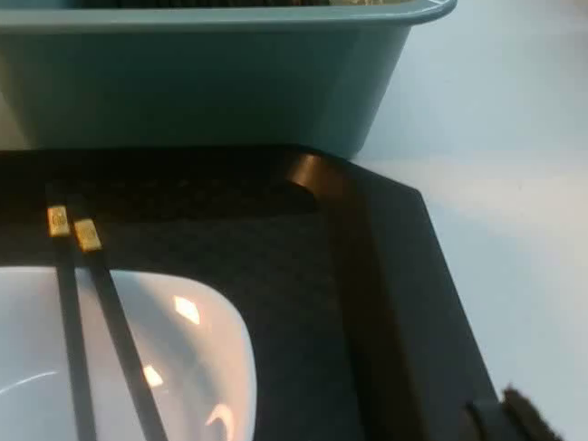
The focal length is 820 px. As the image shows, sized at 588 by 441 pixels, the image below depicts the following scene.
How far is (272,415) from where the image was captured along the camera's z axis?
0.932ft

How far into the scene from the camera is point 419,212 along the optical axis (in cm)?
33.6

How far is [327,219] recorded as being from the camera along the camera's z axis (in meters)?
0.375

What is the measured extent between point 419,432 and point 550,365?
98mm

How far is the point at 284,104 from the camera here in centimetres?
39.2

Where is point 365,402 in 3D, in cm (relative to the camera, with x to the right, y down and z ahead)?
(2.5, 6.3, 28.5)

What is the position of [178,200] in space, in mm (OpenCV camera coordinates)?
(-55, -9, 388)

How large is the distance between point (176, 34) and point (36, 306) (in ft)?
0.435

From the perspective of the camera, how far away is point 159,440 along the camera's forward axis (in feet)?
0.831

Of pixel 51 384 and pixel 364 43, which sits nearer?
pixel 51 384

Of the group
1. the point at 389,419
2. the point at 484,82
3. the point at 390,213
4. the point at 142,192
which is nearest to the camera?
the point at 389,419

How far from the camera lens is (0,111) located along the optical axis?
17.99 inches

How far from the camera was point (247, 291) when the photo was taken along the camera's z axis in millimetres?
338

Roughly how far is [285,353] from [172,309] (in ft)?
0.164

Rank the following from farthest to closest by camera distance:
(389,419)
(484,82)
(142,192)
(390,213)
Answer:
1. (484,82)
2. (142,192)
3. (390,213)
4. (389,419)

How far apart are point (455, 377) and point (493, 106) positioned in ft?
0.839

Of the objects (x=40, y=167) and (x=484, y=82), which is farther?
(x=484, y=82)

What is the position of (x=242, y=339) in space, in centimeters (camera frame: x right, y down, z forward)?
(-1.7, 3.9, 26.9)

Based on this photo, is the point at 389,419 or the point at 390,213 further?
the point at 390,213

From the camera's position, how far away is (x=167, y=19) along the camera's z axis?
1.127 feet

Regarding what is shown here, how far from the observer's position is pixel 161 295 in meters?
0.288

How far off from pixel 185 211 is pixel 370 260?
0.105 meters

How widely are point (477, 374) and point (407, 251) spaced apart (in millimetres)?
65
